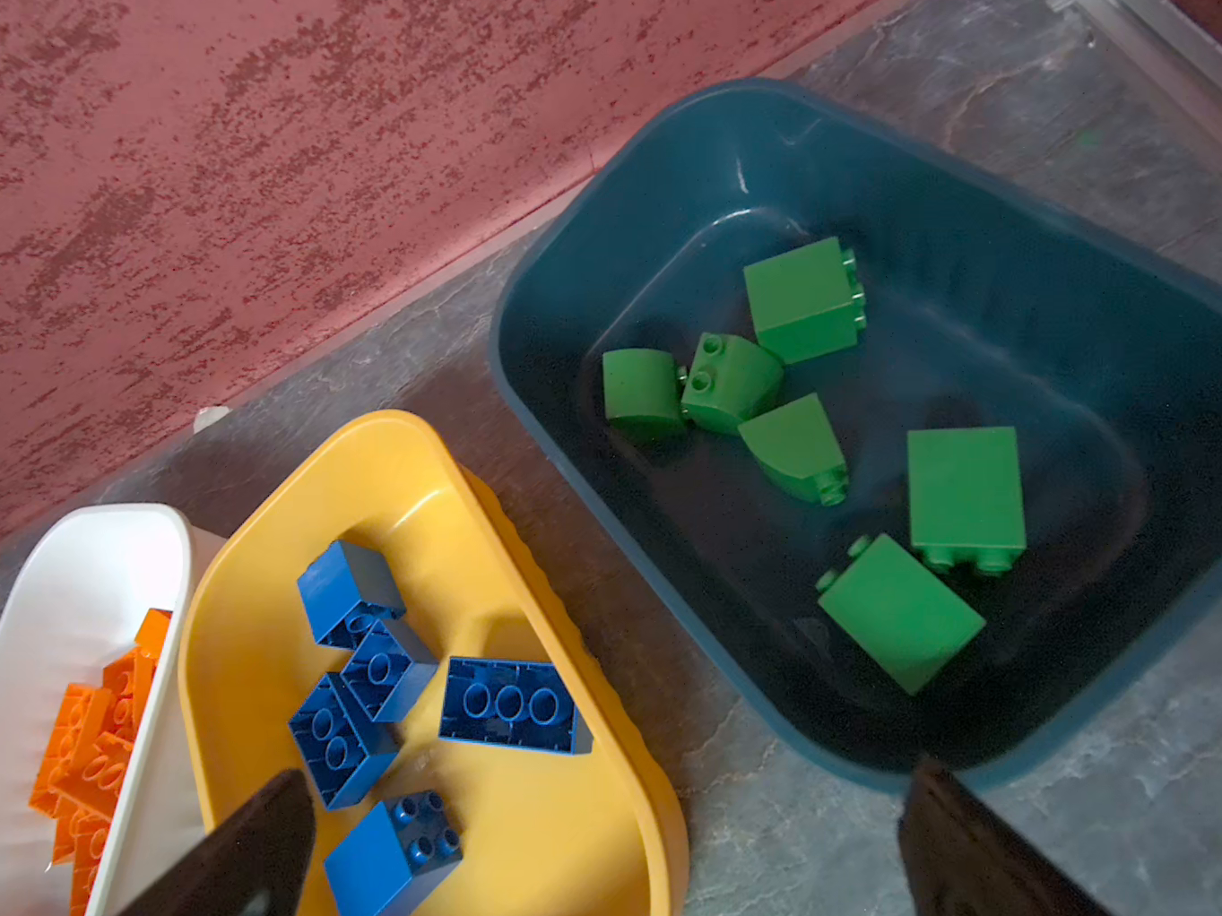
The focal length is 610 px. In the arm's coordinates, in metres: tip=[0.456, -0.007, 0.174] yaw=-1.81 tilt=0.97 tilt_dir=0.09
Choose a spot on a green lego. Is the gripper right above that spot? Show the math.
Green lego: pixel (887, 600)
Spot straight below the gripper: (776, 776)
Error right in the image ≈ 0.048 m
Error up in the image ≈ 0.050 m
Image right, in the arm's axes = (cos(yaw), sin(yaw)) = (cos(-1.81), sin(-1.81)) = (-0.237, -0.972)
Image up, in the arm's axes = (-sin(yaw), cos(yaw)) = (0.972, -0.237)
Move = error right × image right + error up × image up = 0.048 × (-0.237, -0.972) + 0.050 × (0.972, -0.237) = (0.037, -0.059) m
Goal = tip + move = (0.456, -0.007) + (0.037, -0.059) = (0.493, -0.066) m
Distance to move = √(0.037² + (-0.059)²) = 0.070 m
Lined up (within 0.02 m)? 0.070 ≥ 0.02, so no
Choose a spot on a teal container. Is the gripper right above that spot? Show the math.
Teal container: pixel (1035, 324)
Spot straight below the gripper: (776, 776)
Error right in the image ≈ 0.113 m
Error up in the image ≈ 0.137 m
Image right, in the arm's axes = (cos(yaw), sin(yaw)) = (cos(-1.81), sin(-1.81)) = (-0.237, -0.972)
Image up, in the arm's axes = (-sin(yaw), cos(yaw)) = (0.972, -0.237)
Move = error right × image right + error up × image up = 0.113 × (-0.237, -0.972) + 0.137 × (0.972, -0.237) = (0.106, -0.142) m
Goal = tip + move = (0.456, -0.007) + (0.106, -0.142) = (0.562, -0.149) m
Distance to move = √(0.106² + (-0.142)²) = 0.177 m
Lined up (within 0.02 m)? 0.177 ≥ 0.02, so no
